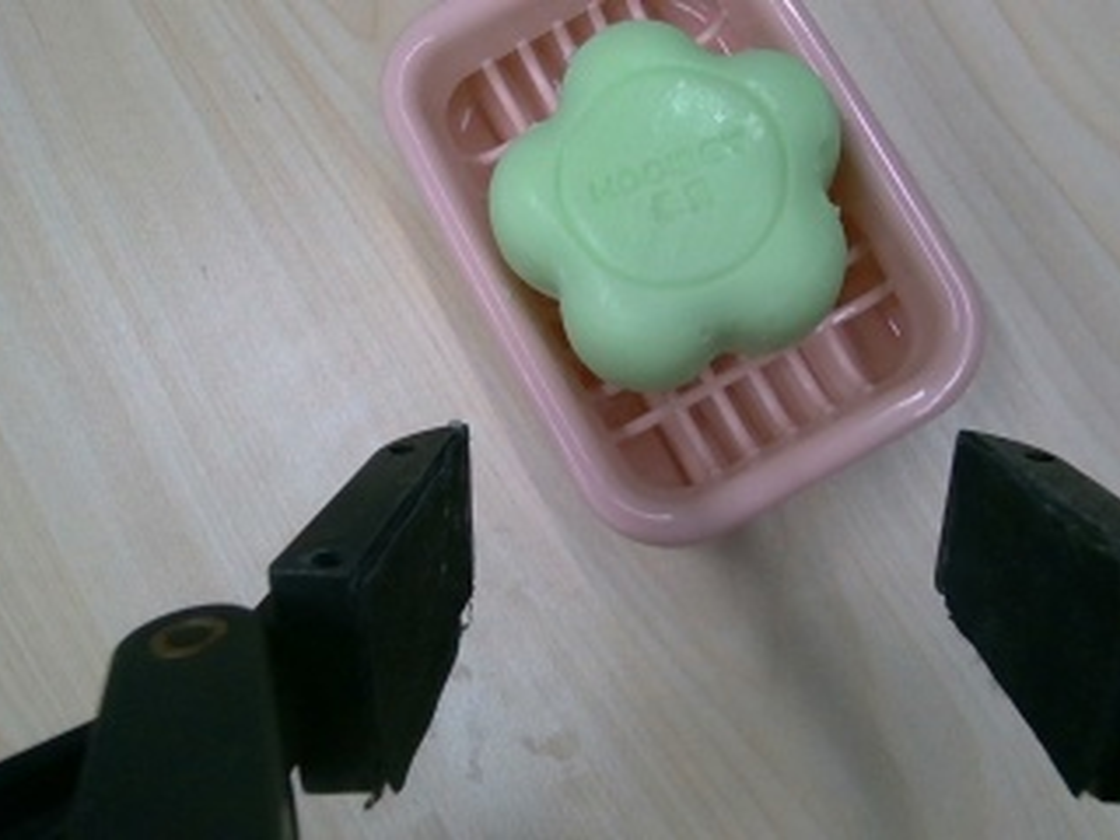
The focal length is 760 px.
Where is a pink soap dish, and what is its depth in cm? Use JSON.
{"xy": [691, 456], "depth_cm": 15.9}
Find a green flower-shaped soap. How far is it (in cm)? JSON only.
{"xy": [663, 211], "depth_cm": 12.7}
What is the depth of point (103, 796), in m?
0.049
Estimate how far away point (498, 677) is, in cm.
17.2
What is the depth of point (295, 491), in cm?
17.9
